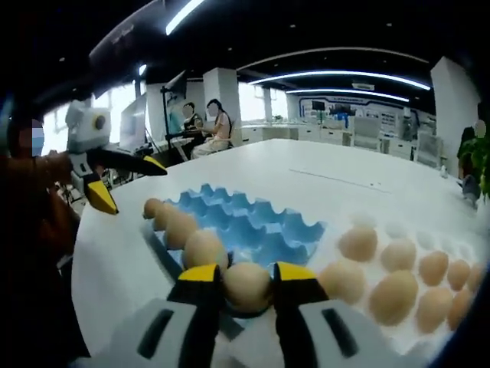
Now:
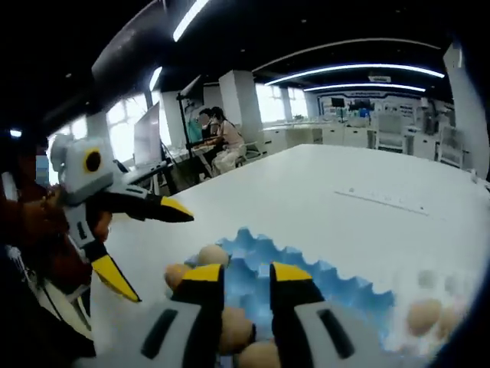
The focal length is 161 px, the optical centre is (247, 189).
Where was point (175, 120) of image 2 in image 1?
[157, 112]
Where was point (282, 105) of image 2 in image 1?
[263, 105]
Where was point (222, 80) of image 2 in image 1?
[206, 77]
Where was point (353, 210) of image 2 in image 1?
[300, 181]
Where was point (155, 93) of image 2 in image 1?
[142, 84]
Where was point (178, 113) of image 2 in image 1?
[160, 105]
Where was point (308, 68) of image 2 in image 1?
[293, 71]
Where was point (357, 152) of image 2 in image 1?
[321, 146]
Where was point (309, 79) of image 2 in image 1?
[293, 81]
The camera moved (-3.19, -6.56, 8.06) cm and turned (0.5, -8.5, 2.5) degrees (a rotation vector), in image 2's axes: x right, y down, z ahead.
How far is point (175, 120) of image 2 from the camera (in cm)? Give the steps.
Same point in image 1: (157, 112)
Lens distortion: too large to triangulate
Estimated depth ≈ 396.1 cm
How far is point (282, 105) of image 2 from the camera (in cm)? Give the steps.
Same point in image 1: (263, 105)
Lens distortion: too large to triangulate
Estimated depth ≈ 537.6 cm
